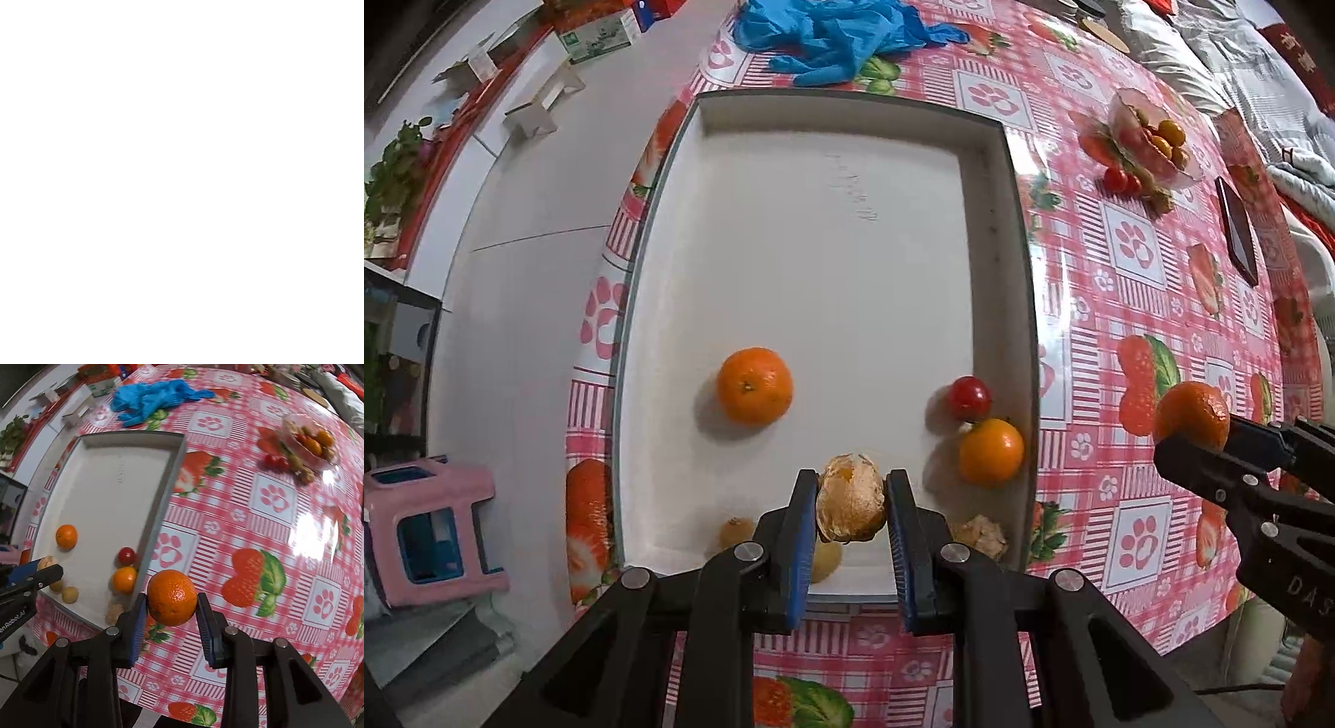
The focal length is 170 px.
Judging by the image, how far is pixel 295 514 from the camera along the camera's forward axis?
0.21 meters

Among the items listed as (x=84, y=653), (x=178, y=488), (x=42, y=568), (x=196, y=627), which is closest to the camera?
(x=84, y=653)

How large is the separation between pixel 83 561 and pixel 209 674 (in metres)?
0.25

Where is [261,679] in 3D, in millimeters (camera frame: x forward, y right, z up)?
(173, 120, -189)

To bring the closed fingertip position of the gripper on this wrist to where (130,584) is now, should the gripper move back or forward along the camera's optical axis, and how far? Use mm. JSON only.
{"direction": "forward", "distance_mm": 62}

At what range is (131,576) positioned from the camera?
0.19m

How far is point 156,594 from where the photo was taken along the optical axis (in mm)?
99

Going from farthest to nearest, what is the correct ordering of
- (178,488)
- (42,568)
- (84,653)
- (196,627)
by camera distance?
(178,488), (196,627), (42,568), (84,653)

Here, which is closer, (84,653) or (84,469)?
(84,653)

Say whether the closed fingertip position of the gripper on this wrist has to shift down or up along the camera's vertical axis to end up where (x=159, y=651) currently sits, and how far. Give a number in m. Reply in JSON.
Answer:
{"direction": "down", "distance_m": 0.100}

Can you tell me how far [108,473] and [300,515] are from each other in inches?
12.14

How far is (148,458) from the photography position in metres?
0.24

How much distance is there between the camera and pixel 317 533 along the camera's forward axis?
20.2 cm

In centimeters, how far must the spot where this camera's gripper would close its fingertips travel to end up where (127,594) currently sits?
8.8

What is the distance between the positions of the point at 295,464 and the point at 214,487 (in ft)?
0.47

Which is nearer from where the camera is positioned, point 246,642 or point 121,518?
point 246,642

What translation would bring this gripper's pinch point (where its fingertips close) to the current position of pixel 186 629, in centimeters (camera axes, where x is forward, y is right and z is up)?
(7.5, 1.3, -6.3)

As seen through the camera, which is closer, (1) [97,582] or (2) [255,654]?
(2) [255,654]

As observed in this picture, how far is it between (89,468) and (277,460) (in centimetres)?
31.7

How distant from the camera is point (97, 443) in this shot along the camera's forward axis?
257mm

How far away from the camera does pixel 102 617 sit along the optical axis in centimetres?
21.1

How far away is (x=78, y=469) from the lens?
26.1 centimetres

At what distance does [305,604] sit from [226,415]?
0.35 m

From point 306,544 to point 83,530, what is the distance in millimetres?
338

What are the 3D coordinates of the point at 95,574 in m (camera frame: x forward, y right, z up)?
(0.224, -0.126, -0.040)

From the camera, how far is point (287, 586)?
0.643ft

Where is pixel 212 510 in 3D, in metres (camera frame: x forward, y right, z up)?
(0.225, 0.041, 0.048)
